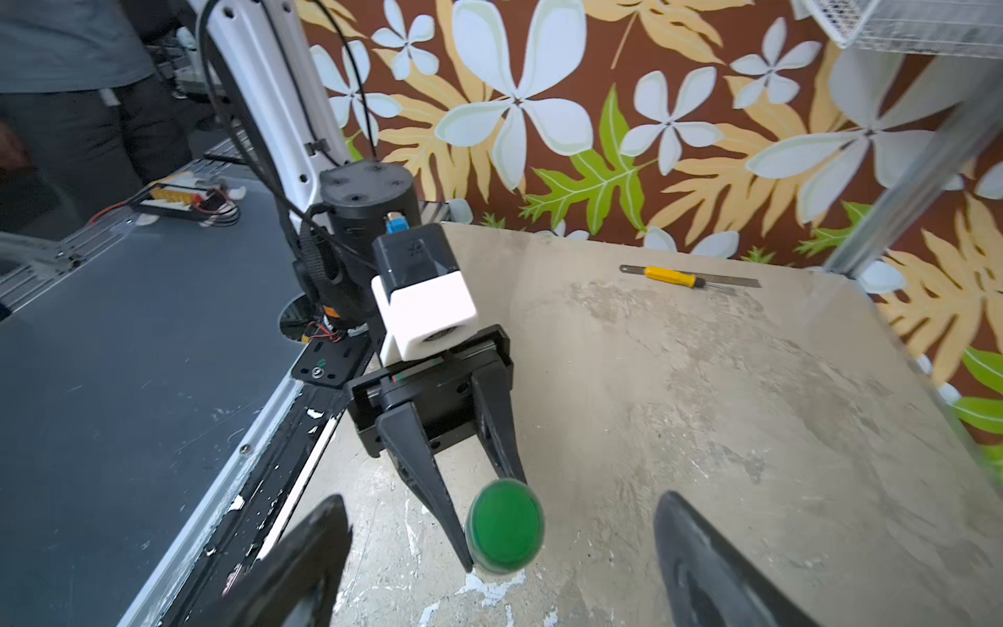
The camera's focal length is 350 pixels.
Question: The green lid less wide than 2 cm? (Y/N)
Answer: N

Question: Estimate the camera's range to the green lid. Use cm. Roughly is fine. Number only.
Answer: 15

